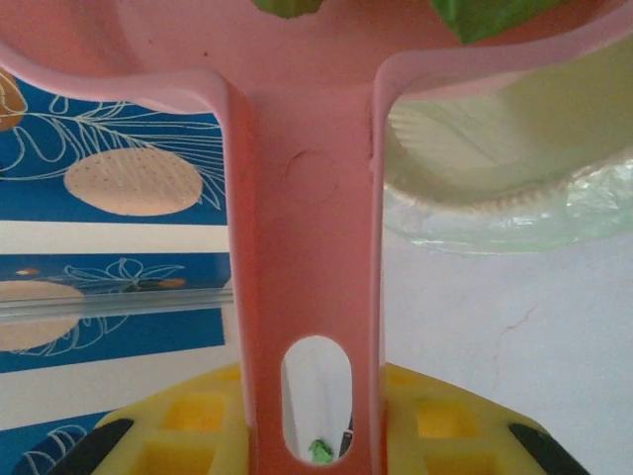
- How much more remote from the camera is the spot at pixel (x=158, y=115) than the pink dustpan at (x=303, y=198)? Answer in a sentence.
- The spot at pixel (x=158, y=115) is farther by 33.3 centimeters.
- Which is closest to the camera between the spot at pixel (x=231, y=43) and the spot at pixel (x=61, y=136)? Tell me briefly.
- The spot at pixel (x=231, y=43), I think.
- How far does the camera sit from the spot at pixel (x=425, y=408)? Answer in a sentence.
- The spot at pixel (x=425, y=408) sits about 7.3 centimeters away.
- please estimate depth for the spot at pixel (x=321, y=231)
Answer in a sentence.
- That's 7.2 centimeters.
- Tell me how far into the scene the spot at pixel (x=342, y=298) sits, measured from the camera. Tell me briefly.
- 7.3 centimeters from the camera.
